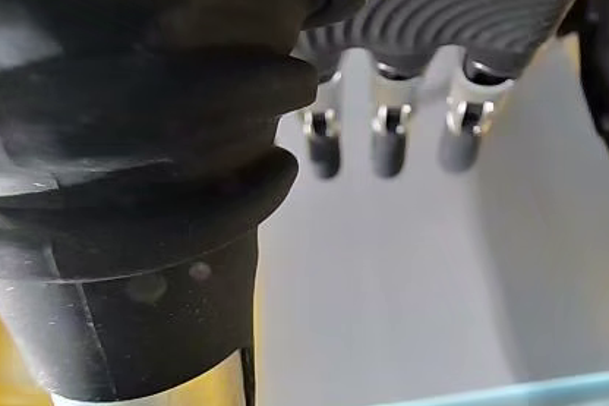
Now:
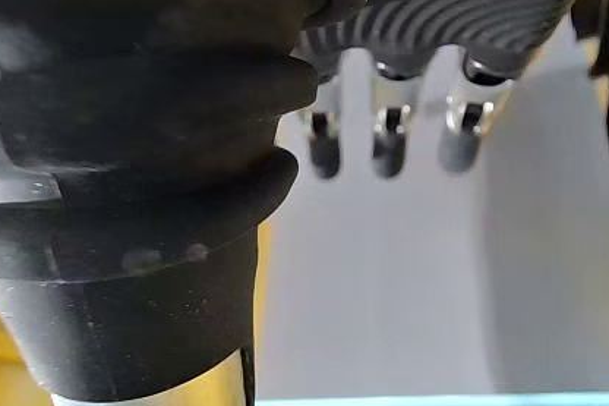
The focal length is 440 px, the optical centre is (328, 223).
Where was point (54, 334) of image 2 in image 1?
on the gripper
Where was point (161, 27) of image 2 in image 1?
on the gripper
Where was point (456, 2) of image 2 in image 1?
on the gripper
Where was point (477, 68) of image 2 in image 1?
on the gripper
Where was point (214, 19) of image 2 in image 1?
on the gripper
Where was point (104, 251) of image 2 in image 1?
on the gripper
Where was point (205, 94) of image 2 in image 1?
on the gripper
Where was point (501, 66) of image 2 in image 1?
on the gripper
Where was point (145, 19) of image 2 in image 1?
on the gripper
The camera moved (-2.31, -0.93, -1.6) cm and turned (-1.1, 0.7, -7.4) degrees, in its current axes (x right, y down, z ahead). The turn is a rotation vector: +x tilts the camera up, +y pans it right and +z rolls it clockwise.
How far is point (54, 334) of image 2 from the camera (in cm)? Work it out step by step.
Same point in image 1: it moves with the camera, so can't triangulate
Depth by eye: about 6.5 cm
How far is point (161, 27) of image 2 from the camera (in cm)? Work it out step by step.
Same point in image 1: it moves with the camera, so can't triangulate
Depth by eye: about 4.7 cm
